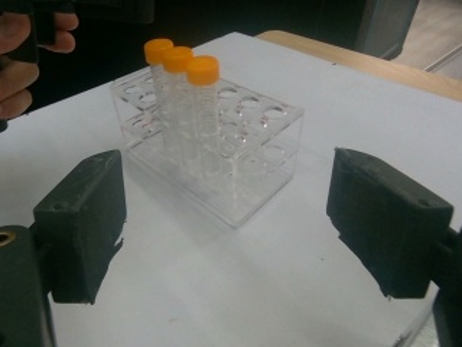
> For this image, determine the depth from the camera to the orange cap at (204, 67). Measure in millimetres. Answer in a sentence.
From the viewpoint of this photo, the orange cap at (204, 67) is 191 mm away.
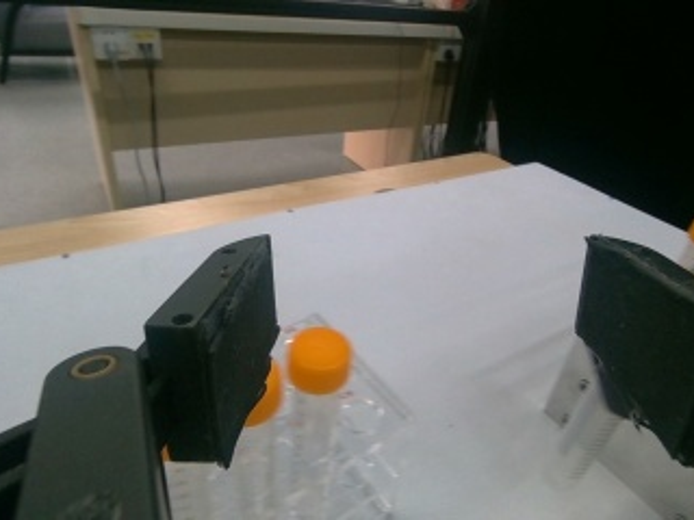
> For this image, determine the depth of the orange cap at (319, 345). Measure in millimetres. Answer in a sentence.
From the viewpoint of this photo, the orange cap at (319, 345) is 152 mm away.
